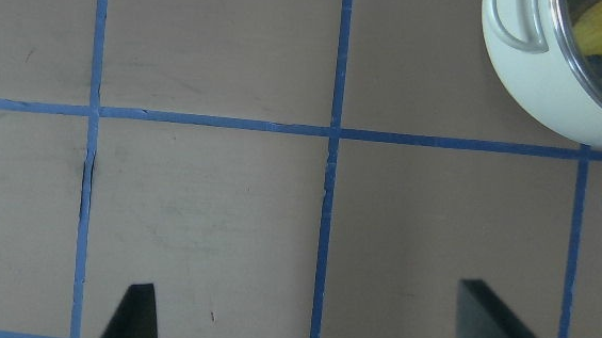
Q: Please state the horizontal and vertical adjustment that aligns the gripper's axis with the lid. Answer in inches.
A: Go 9.5 inches to the right and 4.0 inches up.
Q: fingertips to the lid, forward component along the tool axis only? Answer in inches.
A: Roughly 9.5 inches ahead of the tips.
